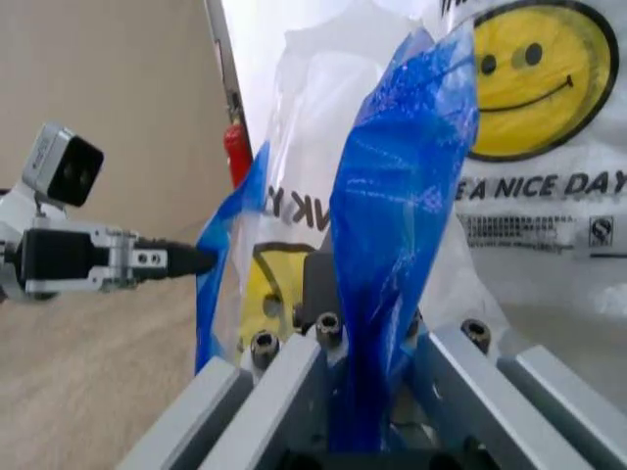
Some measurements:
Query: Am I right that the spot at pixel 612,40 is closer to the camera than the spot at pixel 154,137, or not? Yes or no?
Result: Yes.
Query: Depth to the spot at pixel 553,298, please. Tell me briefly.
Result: Roughly 325 mm.
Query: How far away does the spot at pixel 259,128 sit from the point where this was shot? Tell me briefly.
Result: Looks like 907 mm.
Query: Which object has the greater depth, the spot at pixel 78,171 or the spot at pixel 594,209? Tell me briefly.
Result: It would be the spot at pixel 594,209.
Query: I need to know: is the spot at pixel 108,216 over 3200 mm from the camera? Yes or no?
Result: No.
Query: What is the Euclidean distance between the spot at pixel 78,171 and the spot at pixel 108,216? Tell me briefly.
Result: About 1980 mm apart.
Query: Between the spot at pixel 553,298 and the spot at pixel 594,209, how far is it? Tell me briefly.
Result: My estimate is 75 mm.
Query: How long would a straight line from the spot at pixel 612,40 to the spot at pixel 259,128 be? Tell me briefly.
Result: Just about 761 mm.
